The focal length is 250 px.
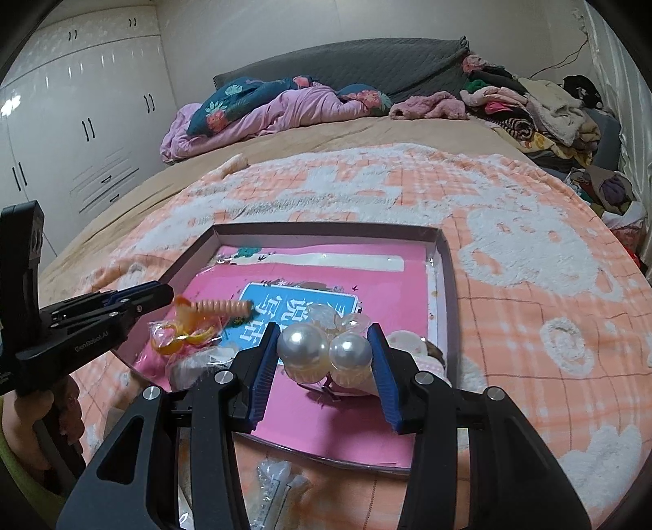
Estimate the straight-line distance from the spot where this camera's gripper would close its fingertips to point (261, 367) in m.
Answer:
0.051

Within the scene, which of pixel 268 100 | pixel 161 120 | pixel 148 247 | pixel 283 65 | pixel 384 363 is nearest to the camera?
pixel 384 363

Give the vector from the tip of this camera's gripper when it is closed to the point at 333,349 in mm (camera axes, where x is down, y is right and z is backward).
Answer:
(-3, 3, 30)

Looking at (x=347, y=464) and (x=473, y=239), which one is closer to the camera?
(x=347, y=464)

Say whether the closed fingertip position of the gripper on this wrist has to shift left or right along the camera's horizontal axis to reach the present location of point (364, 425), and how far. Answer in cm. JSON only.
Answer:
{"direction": "right", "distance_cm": 2.7}

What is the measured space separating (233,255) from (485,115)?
1.606 metres

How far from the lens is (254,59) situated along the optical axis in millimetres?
1619

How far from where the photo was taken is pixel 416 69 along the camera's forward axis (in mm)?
1280

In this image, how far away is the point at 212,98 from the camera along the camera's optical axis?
45.17 inches

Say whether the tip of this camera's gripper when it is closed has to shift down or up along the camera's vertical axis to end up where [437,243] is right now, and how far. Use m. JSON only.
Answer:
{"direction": "up", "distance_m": 0.063}

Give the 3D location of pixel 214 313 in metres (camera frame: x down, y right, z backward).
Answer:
(0.043, -0.105, -0.221)

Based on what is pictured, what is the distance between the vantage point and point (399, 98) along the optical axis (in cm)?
144.3

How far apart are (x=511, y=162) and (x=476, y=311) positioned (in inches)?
19.64

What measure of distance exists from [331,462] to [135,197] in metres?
1.261

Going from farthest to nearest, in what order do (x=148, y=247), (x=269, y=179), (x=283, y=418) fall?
(x=269, y=179)
(x=148, y=247)
(x=283, y=418)

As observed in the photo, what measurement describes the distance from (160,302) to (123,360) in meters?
0.080

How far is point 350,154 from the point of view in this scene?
0.603 meters

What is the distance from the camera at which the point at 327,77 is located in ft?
4.907

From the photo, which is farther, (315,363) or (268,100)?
(268,100)

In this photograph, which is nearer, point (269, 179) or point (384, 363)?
point (384, 363)

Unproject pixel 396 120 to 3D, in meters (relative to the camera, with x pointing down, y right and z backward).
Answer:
(-0.719, 0.352, -1.031)

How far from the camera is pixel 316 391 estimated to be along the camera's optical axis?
0.168 metres

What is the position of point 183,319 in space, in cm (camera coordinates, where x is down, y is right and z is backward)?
(5.0, -13.8, -21.5)

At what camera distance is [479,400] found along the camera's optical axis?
0.064m

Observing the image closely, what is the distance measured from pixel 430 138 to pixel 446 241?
68.4 cm

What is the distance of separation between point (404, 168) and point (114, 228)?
90.4 centimetres

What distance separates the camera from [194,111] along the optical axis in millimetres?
1282
